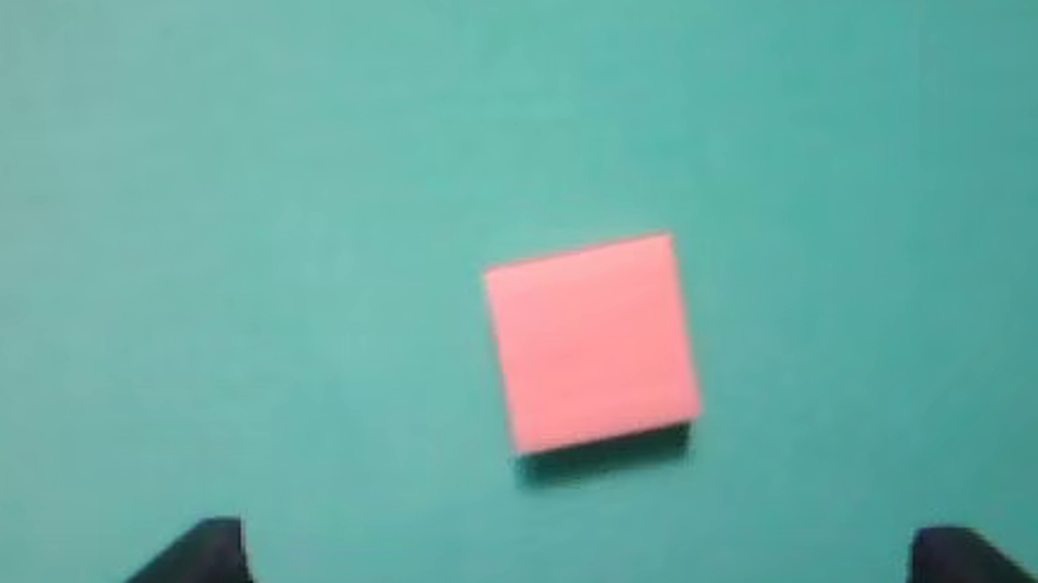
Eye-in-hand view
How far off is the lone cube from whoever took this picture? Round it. about 18 cm
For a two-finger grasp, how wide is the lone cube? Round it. about 3 cm
